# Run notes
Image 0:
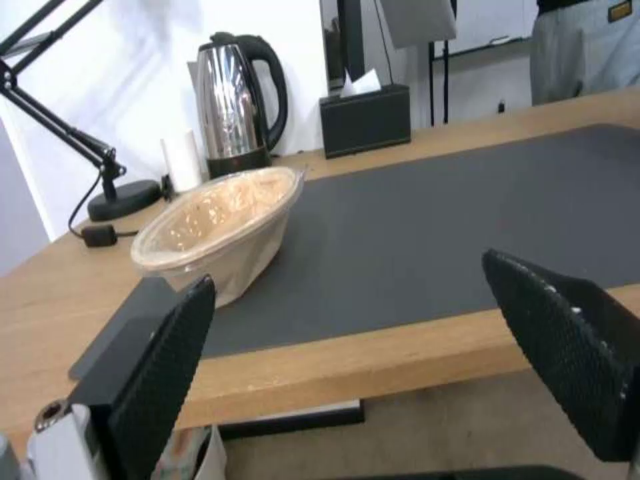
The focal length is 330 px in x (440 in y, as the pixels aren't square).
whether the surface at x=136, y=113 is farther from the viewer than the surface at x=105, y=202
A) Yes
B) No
A)
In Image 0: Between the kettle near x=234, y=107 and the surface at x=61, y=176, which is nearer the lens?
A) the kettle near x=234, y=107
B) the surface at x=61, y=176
A)
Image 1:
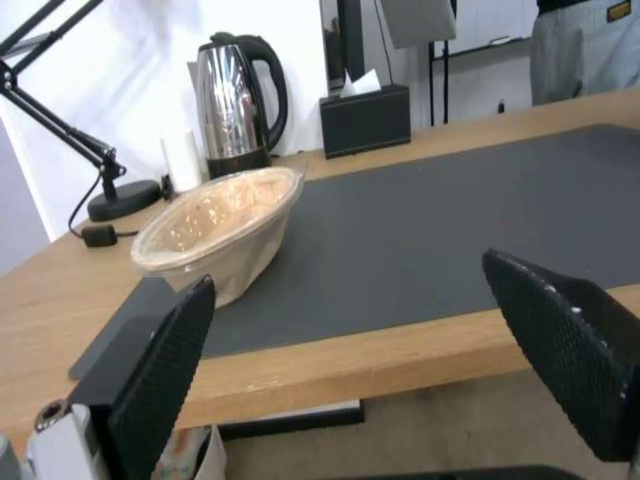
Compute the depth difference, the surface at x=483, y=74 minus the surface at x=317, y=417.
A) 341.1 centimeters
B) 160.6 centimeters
B)
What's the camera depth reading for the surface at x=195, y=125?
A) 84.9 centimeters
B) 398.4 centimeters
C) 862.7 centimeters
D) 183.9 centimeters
A)
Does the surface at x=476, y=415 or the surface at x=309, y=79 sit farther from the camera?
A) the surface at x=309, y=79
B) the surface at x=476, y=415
B)
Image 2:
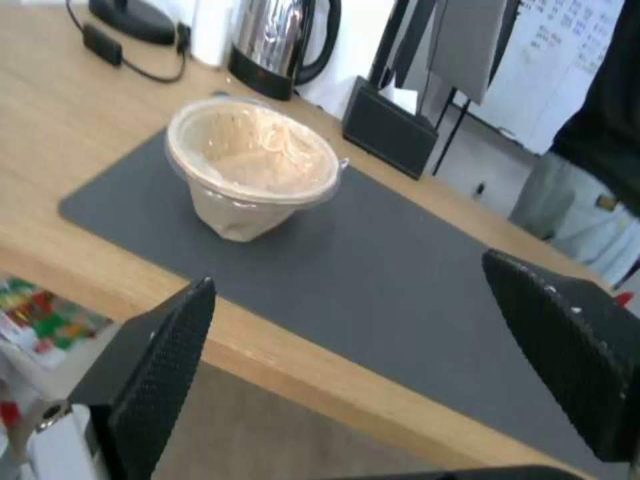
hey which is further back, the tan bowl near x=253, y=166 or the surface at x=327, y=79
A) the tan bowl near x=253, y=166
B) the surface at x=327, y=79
B)
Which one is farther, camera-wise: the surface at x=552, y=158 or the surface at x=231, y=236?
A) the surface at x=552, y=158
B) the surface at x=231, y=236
A)
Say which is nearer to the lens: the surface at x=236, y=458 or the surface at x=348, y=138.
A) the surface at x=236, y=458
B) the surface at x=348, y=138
B)
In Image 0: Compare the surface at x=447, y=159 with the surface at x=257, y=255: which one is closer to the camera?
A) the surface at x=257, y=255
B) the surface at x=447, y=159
A)
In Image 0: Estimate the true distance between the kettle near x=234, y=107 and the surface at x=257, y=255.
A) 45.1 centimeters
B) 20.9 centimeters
A)
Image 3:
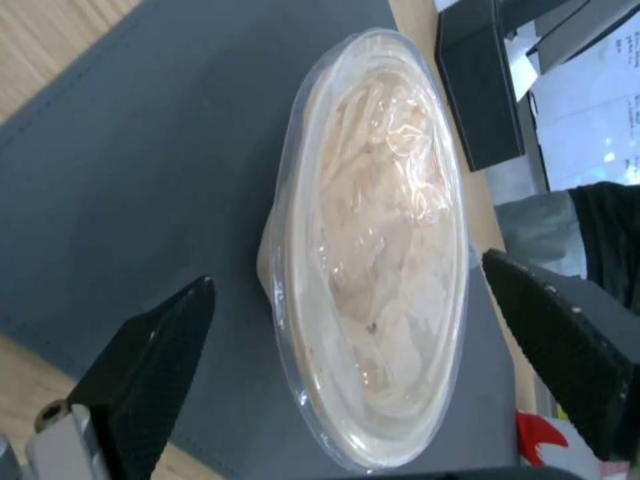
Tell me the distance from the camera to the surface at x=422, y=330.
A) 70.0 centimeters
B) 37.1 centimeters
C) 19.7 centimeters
C)
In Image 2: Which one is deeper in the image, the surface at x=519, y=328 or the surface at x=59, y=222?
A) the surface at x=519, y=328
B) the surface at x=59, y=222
B)
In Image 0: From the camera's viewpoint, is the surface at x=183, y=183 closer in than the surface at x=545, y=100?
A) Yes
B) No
A)
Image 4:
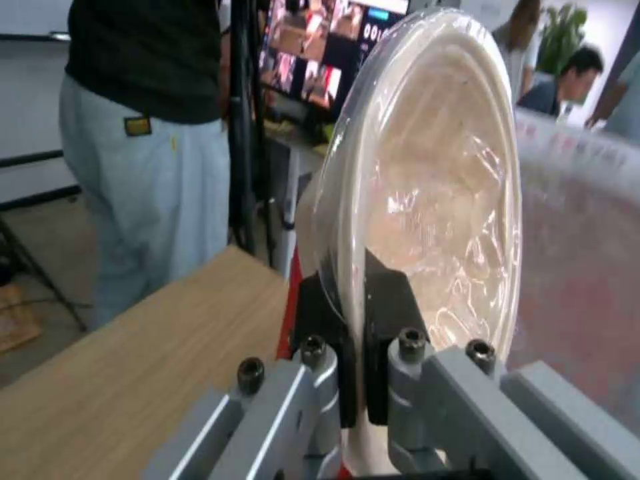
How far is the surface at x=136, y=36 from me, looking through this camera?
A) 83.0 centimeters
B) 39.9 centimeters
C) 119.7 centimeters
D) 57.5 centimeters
D)
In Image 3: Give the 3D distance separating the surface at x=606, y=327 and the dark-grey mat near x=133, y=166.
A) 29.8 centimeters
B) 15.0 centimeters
B)
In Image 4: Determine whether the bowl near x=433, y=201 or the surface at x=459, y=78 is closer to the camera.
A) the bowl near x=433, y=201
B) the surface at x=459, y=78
B)
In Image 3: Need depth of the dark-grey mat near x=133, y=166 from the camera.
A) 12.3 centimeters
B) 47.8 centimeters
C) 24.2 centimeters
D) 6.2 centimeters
A)
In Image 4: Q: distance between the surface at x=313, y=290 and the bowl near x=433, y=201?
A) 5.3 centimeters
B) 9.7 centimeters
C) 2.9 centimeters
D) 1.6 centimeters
B)
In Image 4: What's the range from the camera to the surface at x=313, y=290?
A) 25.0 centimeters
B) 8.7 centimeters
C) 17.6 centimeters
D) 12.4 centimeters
D)
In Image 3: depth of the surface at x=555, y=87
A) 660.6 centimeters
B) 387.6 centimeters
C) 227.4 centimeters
C)
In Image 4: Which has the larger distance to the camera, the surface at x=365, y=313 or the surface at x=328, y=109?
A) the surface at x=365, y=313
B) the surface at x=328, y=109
B)
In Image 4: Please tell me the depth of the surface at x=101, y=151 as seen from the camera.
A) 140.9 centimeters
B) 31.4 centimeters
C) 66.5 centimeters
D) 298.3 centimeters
C)
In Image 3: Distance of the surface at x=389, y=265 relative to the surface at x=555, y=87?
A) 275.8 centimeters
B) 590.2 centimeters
A)
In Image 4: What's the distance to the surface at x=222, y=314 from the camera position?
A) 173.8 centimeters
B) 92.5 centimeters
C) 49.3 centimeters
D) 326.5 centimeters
C)
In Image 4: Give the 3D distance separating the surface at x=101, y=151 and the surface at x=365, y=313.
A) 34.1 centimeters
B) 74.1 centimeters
B)
